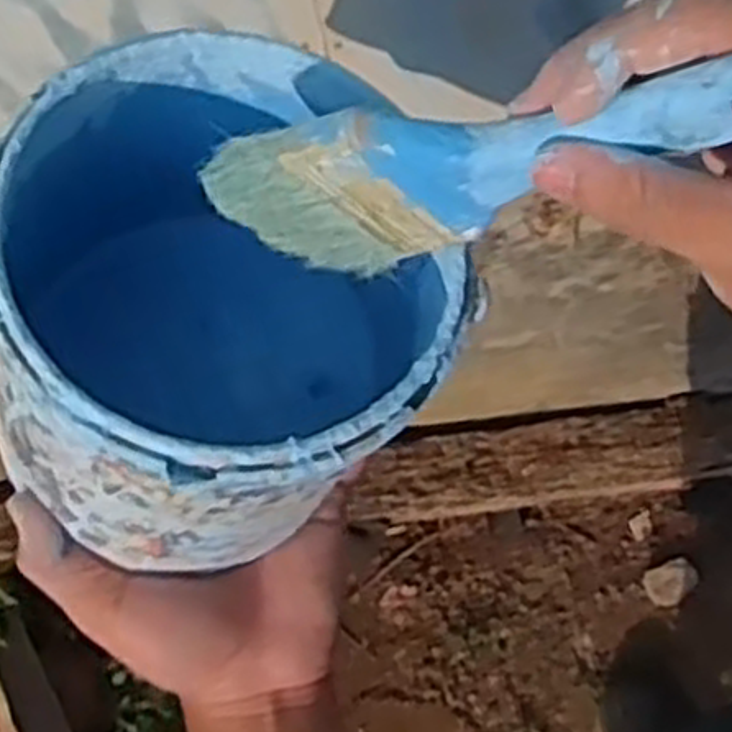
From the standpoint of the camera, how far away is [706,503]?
4.929ft

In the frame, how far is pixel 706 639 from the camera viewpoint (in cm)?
151.2

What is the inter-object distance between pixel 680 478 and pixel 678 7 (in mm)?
1219

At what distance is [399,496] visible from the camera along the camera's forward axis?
4.680ft

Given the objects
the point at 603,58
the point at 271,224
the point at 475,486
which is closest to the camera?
the point at 603,58

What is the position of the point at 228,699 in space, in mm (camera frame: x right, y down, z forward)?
(-54, 134, 489)

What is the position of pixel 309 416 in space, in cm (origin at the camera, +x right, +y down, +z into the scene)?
(-2.3, 2.1, 49.7)

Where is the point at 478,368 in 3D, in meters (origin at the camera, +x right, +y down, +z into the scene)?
(0.130, 0.003, 1.361)

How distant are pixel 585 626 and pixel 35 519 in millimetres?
1142

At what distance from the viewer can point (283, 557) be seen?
504mm

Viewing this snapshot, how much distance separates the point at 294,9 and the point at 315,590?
1.203ft

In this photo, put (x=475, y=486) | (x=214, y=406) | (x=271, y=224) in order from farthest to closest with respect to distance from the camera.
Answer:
(x=475, y=486) → (x=214, y=406) → (x=271, y=224)

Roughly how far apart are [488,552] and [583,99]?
50.81 inches

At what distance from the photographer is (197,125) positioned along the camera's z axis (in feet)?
1.435

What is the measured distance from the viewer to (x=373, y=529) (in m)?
1.417

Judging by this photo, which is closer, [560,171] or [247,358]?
[560,171]

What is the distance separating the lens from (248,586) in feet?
1.644

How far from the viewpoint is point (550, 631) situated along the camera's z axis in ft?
4.950

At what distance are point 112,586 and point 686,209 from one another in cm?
28.7

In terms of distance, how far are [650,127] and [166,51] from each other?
0.565 ft

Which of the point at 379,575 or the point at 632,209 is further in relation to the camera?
the point at 379,575

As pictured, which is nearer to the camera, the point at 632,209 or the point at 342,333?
the point at 632,209

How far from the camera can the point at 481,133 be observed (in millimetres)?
335
